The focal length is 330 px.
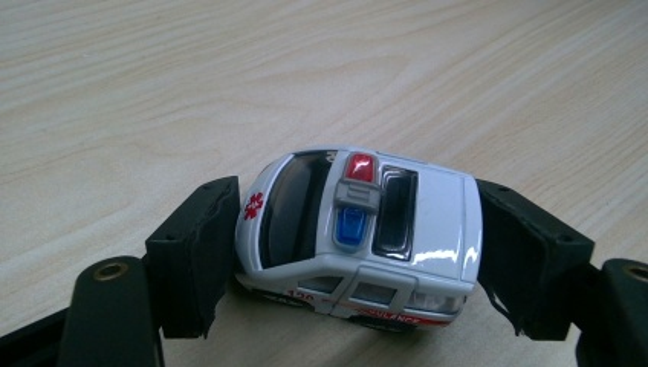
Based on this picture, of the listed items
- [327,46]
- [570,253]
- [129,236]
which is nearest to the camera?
[570,253]

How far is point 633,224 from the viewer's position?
123 mm

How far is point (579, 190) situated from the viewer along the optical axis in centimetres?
12.8

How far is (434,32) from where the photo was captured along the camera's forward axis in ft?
0.542

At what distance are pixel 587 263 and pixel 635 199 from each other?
9.7cm

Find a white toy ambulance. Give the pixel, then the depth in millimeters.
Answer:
[359, 230], 63 millimeters

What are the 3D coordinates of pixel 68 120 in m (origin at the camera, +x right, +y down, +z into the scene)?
(-0.095, -0.024, 0.122)

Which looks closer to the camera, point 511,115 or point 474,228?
point 474,228

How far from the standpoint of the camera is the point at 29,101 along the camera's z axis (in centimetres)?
12.5

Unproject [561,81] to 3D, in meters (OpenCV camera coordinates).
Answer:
(0.113, -0.049, 0.157)

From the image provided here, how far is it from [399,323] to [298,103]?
0.092 metres

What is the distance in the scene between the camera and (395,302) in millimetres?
68

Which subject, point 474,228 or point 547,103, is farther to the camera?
point 547,103

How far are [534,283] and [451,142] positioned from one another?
0.250 feet

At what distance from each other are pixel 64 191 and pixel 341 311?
0.325 ft

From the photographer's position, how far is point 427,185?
0.237ft

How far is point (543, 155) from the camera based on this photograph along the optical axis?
134 mm

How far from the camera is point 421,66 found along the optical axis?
0.500 ft
